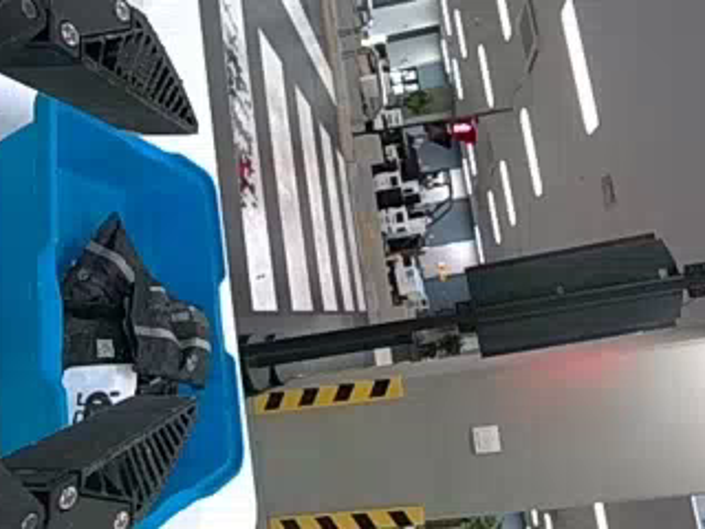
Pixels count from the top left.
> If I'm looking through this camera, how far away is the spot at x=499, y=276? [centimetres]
175.6 cm.
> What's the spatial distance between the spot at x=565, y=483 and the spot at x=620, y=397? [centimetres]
48.8 cm.
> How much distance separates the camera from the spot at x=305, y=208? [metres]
4.281 m.
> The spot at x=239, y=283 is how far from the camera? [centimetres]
266.0 cm.
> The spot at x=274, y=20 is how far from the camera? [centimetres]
420.0 cm.
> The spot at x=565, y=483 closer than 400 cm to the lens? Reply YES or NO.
YES.
